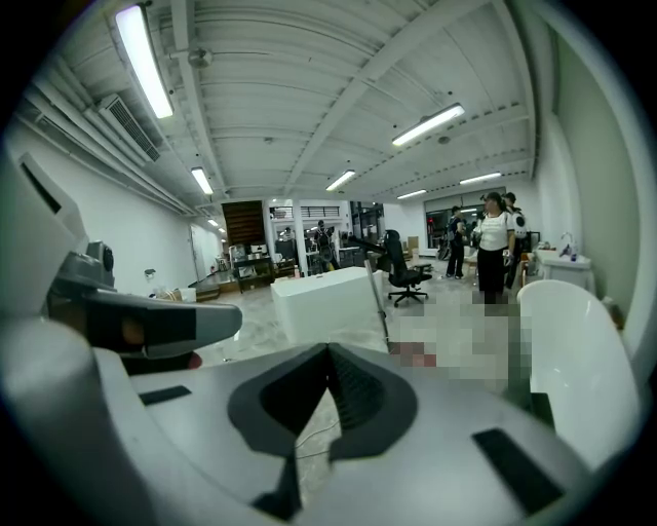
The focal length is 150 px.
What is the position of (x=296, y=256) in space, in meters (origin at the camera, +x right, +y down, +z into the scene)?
(-1.125, -0.308, 5.110)

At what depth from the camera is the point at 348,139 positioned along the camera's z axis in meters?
2.305

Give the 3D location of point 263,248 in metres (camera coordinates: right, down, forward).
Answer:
(-2.269, -0.596, 5.040)

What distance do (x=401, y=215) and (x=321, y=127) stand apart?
4111 millimetres

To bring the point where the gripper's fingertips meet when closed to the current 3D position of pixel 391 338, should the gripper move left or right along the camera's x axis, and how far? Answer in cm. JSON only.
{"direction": "right", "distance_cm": 65.2}

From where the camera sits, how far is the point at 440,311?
70.75 inches

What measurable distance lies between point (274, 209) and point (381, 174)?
3612 millimetres

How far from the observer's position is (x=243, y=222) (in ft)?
15.491

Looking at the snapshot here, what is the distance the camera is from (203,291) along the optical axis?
3.371 metres

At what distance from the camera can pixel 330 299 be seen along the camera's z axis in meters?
1.728

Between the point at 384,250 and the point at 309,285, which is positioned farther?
the point at 309,285

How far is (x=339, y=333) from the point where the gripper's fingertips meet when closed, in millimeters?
1768

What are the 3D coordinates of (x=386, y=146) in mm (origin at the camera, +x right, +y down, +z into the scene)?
(1122, -2364, 2535)

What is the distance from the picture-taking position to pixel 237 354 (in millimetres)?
1374

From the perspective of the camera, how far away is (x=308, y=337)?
161.5 centimetres

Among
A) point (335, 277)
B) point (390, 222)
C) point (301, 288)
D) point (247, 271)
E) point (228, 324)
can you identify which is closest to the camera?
point (228, 324)

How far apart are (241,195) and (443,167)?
5728 millimetres

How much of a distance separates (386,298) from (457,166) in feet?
13.487

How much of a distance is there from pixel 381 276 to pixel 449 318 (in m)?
1.051

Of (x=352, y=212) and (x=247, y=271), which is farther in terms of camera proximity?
(x=352, y=212)

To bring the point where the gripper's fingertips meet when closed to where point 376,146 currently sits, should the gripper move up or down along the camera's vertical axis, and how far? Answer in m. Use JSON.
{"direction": "up", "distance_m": 2.398}

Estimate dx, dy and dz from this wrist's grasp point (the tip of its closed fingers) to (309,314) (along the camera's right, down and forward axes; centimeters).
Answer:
(-21.0, 47.5, 150.4)

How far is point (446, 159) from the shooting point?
110.99 inches

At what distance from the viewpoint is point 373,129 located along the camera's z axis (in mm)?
2045

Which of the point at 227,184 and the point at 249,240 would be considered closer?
the point at 227,184

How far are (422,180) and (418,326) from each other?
4.979 meters

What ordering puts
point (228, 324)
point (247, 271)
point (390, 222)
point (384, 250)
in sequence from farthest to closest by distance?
point (390, 222) > point (247, 271) > point (384, 250) > point (228, 324)
